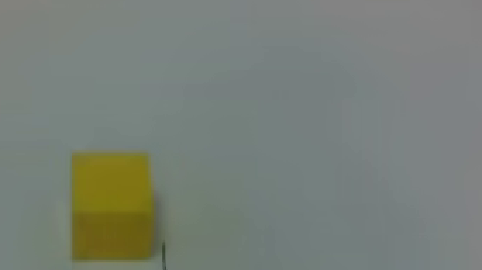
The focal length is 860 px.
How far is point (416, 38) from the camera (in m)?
0.590
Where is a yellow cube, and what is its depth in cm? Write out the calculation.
Location: (110, 206)
Endpoints: (113, 153), (113, 260)
Span in the image = 260 - 153 = 107 px
Real span ~ 5.5 cm
Depth = focal length * real span / span in the image = 860 * 5.5 / 107 = 44.2 cm
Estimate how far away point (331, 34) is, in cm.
58.5
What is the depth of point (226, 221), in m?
0.473
